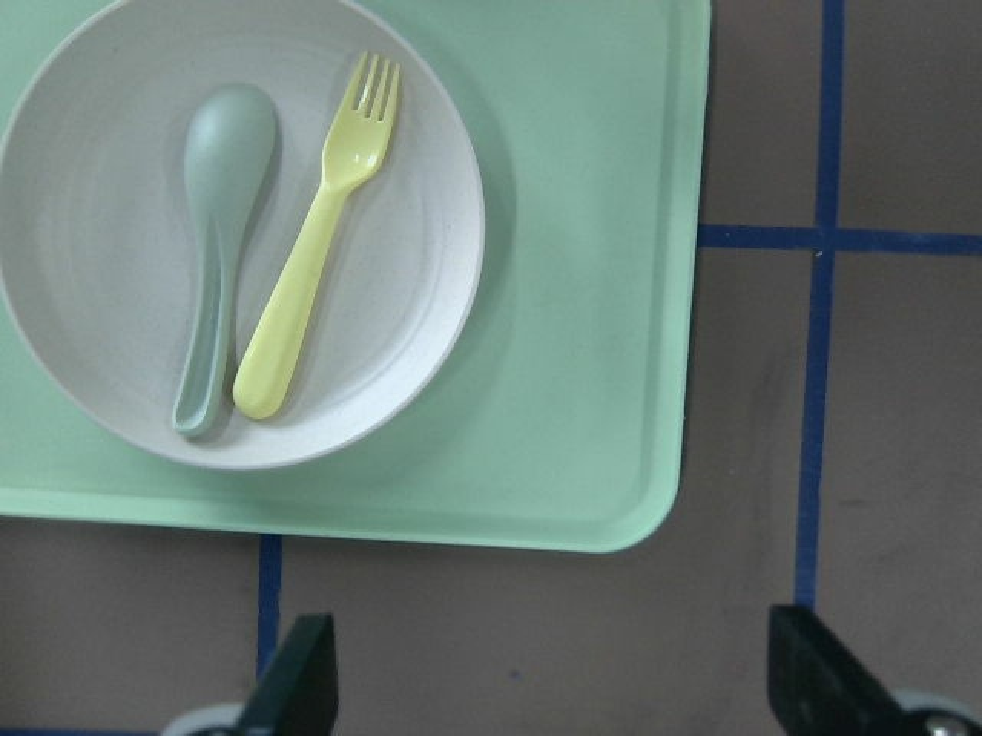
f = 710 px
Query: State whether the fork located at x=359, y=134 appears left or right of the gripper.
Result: Should be left.
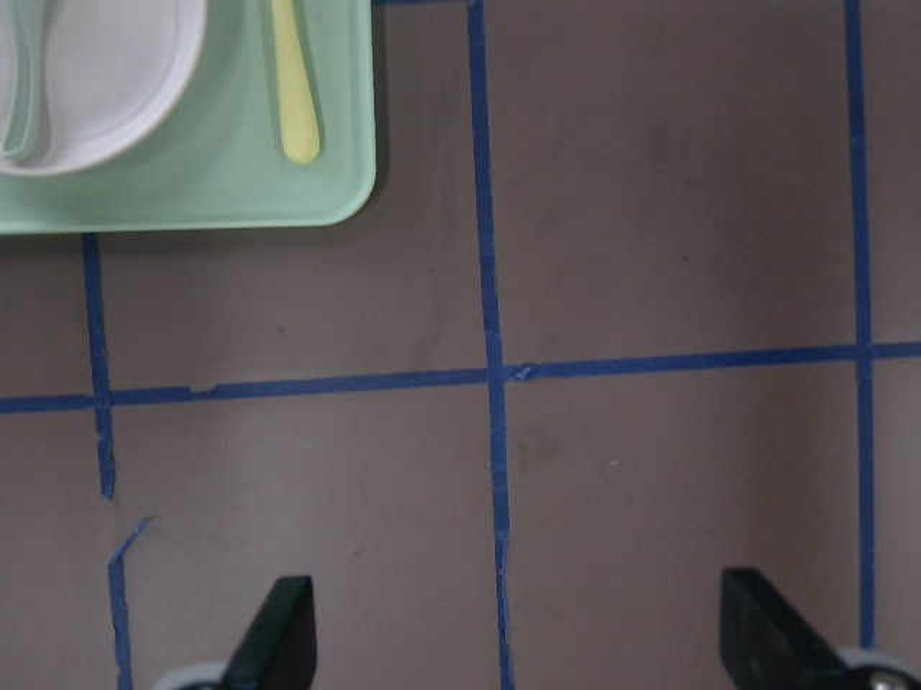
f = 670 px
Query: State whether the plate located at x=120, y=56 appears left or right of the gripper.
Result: Should be left.
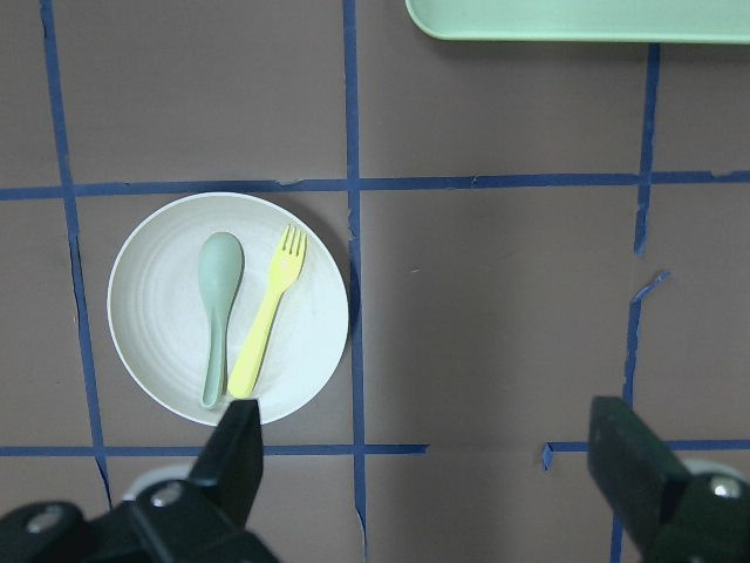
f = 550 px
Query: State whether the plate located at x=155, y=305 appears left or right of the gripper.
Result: Should be left.
